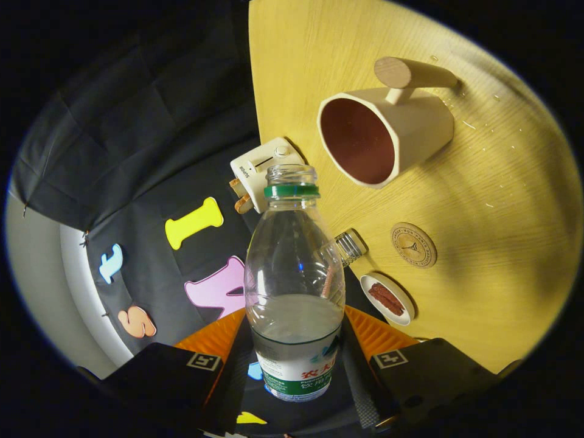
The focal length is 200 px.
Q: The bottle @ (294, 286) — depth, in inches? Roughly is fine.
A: 4 inches
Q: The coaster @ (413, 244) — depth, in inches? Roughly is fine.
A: 11 inches
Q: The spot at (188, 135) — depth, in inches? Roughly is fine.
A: 32 inches
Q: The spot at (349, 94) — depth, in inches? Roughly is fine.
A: 4 inches
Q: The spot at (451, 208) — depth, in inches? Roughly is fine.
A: 7 inches
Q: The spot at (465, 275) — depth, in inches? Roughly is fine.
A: 7 inches
